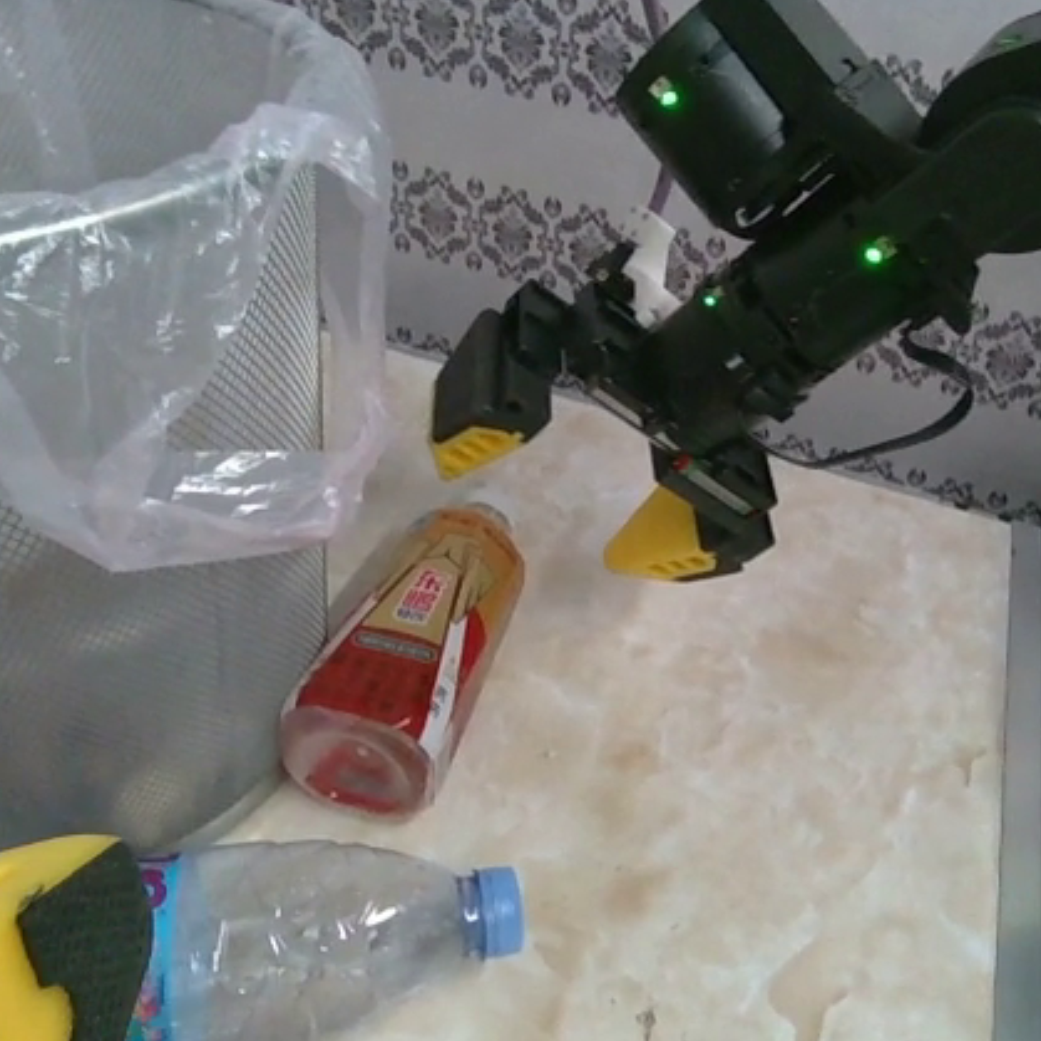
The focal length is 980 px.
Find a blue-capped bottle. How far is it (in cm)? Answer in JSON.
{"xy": [316, 915], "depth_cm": 32.9}
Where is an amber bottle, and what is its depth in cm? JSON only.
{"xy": [406, 652], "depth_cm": 40.8}
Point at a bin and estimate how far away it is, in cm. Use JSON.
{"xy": [68, 577], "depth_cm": 28.4}
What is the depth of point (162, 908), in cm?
31.0
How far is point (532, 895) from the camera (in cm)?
40.2
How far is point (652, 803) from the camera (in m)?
0.442
